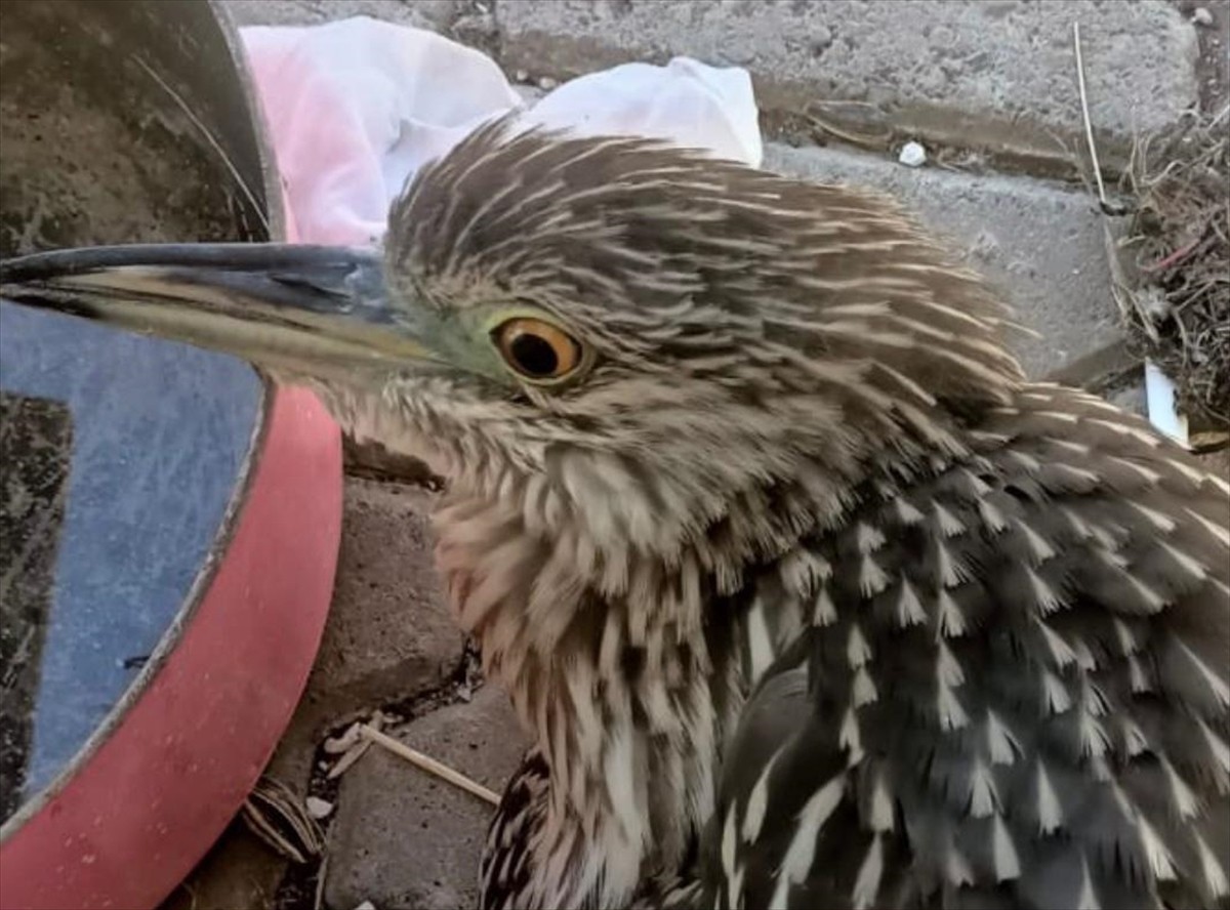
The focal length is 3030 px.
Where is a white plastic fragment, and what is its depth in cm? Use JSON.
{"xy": [1163, 404], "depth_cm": 73.7}
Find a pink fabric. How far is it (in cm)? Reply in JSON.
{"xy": [437, 100], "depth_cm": 76.1}
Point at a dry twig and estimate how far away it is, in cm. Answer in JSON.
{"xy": [428, 763], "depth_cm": 70.4}
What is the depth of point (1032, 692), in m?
0.545
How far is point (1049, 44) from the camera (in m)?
0.782
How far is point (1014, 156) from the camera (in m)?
0.775
